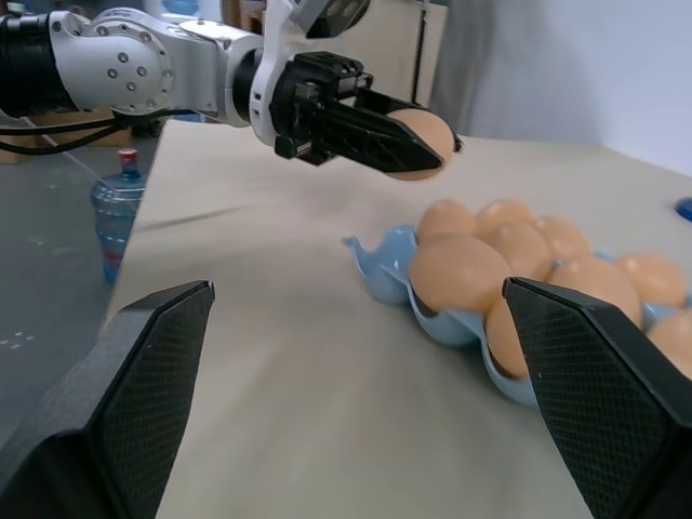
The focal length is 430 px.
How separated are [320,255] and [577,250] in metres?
0.168

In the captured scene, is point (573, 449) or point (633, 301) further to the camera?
point (633, 301)

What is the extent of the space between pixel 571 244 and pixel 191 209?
28.6cm

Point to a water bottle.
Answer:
(114, 199)

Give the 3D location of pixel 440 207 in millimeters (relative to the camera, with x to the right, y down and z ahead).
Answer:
(66, -34, 277)

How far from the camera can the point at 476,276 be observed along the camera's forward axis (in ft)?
0.662

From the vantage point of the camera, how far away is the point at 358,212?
38.9 cm

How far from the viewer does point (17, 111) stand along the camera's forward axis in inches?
10.09

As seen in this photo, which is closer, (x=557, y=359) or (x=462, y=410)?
(x=557, y=359)

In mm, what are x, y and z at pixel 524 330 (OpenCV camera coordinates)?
(42, 16, 96)

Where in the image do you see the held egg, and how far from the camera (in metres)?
(429, 136), 0.219 metres

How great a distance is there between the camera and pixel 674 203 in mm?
531

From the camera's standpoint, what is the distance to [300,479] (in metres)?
0.156

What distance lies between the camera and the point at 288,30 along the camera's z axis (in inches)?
8.69

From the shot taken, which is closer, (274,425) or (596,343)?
(596,343)

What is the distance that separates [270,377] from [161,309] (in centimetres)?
13.2

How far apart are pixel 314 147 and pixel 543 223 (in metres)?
0.152

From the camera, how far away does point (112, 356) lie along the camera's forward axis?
0.212ft

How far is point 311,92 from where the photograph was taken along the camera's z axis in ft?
0.730
